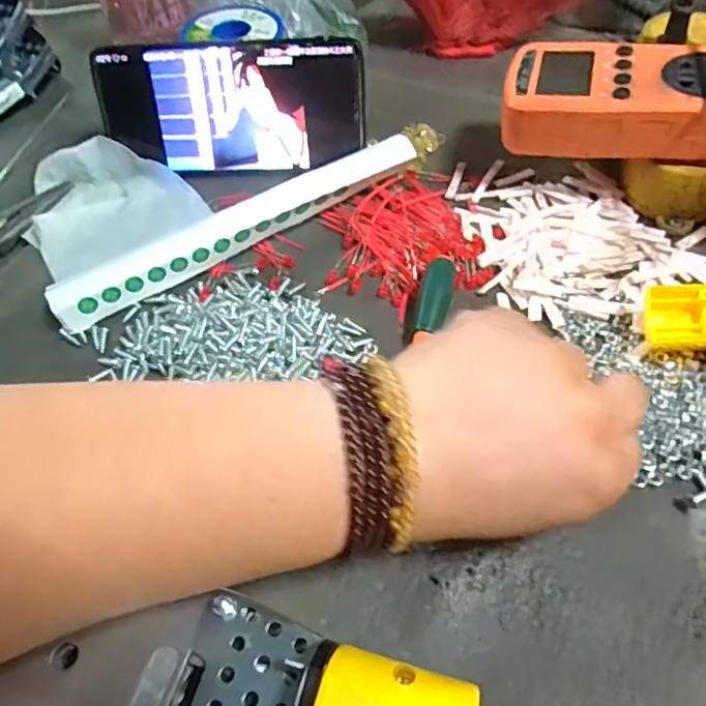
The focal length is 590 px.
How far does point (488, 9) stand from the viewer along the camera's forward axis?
0.457 m

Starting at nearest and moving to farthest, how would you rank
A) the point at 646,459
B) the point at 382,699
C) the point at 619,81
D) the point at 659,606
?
1. the point at 382,699
2. the point at 659,606
3. the point at 646,459
4. the point at 619,81

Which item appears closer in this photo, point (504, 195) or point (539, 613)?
point (539, 613)

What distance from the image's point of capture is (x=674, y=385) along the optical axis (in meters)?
0.282

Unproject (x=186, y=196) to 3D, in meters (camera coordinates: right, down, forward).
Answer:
(-0.106, -0.100, 0.378)

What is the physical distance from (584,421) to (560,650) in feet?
0.307

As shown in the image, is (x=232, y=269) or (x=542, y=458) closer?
(x=542, y=458)

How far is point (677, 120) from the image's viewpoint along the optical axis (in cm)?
30.5

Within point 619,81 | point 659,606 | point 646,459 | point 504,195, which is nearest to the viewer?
point 659,606

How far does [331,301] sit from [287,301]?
0.97 inches

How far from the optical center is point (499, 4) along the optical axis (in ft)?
1.489

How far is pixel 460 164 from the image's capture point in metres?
0.391

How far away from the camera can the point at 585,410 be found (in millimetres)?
191

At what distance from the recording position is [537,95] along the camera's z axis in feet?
1.059

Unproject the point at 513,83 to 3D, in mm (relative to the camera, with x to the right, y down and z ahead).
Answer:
(91, -152, 335)

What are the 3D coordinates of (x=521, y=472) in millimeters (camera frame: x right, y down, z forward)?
(54, 38, 191)

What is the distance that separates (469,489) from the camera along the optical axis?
0.629 feet

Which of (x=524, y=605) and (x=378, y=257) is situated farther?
(x=378, y=257)

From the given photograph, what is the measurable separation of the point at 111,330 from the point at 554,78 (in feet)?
0.925

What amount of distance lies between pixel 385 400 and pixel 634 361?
0.158 metres

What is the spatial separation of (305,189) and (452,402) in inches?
8.02

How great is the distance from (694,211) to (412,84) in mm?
231

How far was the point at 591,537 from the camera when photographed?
0.804ft
